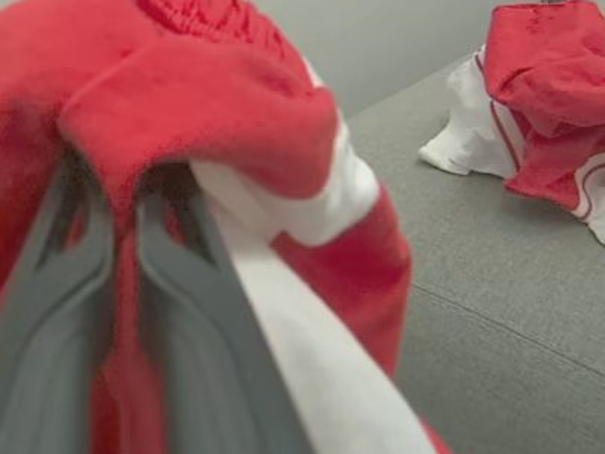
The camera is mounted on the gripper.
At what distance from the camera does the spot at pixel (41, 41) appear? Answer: 9.0 centimeters
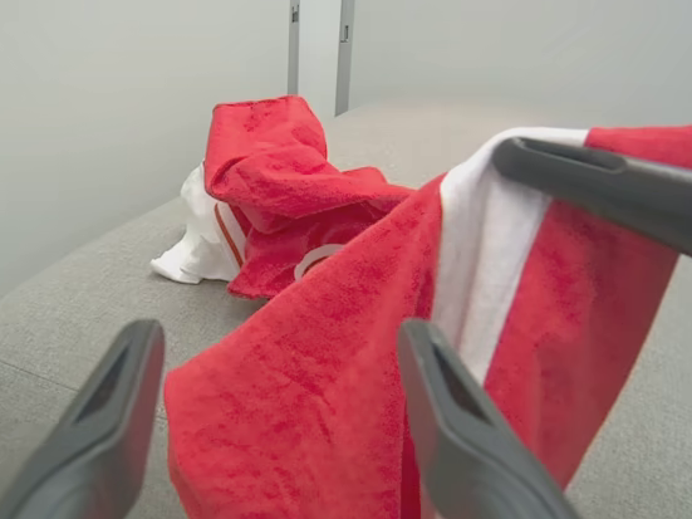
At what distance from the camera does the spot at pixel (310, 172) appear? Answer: 38.7 centimeters
